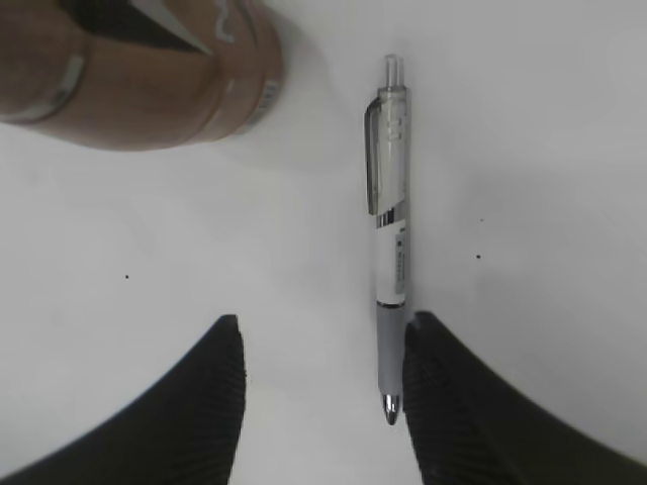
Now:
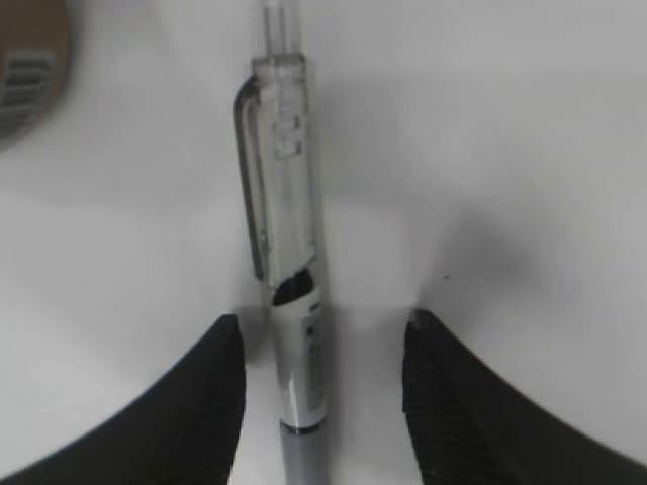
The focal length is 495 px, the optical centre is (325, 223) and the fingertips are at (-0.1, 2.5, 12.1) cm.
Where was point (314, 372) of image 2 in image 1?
[400, 270]
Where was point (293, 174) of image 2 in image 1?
[396, 149]
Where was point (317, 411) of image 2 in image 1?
[401, 295]
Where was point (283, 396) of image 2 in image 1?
[379, 283]
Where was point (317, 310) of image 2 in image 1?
[404, 232]
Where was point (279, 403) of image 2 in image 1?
[376, 290]
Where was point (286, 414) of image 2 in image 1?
[380, 295]
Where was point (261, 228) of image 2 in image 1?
[374, 185]
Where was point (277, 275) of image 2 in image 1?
[381, 210]
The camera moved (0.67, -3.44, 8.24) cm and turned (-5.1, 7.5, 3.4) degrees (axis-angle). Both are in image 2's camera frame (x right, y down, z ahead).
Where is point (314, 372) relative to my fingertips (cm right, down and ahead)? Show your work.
Same point in image 1: (400, 270)
Lens distortion: small
With the camera's turn undone = (400, 270) rotated by (5.1, -7.5, -3.4) degrees = (336, 223)
Parallax in y = 223 − 372 = -149 px
Pixels from centre = 223 − 223 = 0 px
Depth = (focal length × move down − pixels from centre × move ahead) ÷ parallax = (495 × (-3.44) − 0 × 8.24) ÷ (-149) = (-1702.8 − 0) ÷ (-149) = -1702.8 ÷ (-149) = 11.4 cm
Right of the camera = (x − centre x) × depth ÷ focal length = (314 − 325) × 11.4 ÷ 495 = -0.3 cm
Down from the camera = (y − centre y) × depth ÷ focal length = (372 − 223) × 11.4 ÷ 495 = 3.4 cm
From the fingertips = (right, down, depth) − fingertips = (-0.3, 3.4, 11.4) − (-0.1, 2.5, 12.1) = (-0.2, 0.9, -0.7) cm
Between the fingers? yes
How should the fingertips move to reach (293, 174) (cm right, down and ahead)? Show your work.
Same point in image 1: (396, 149)
Lens distortion: small
With the camera's turn undone = (396, 149) rotated by (5.1, -7.5, -3.4) degrees = (326, 102)
Parallax in y = 102 − 174 = -72 px
Pixels from centre = 102 − 223 = -121 px
Depth = (focal length × move down − pixels from centre × move ahead) ÷ parallax = (495 × (-3.44) − (-121) × 8.24) ÷ (-72) = (-1702.8 − (-997.04)) ÷ (-72) = -705.76 ÷ (-72) = 9.8 cm
Right of the camera = (x − centre x) × depth ÷ focal length = (293 − 325) × 9.8 ÷ 495 = -0.6 cm
Down from the camera = (y − centre y) × depth ÷ focal length = (174 − 223) × 9.8 ÷ 495 = -1.0 cm
From the fingertips = (right, down, depth) − fingertips = (-0.6, -1.0, 9.8) − (-0.1, 2.5, 12.1) = (-0.5, -3.5, -2.3) cm
Between the fingers? no
